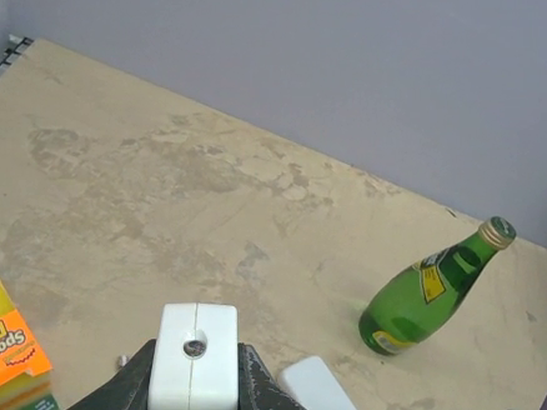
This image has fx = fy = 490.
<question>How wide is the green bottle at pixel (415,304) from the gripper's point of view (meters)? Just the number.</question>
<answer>0.06</answer>
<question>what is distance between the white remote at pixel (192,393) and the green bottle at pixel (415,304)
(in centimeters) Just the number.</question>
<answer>41</answer>
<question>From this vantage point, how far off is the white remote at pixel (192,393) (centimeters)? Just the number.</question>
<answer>10</answer>
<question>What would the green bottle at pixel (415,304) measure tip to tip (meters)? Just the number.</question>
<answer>0.19</answer>
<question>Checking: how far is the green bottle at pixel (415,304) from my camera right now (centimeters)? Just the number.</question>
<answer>47</answer>
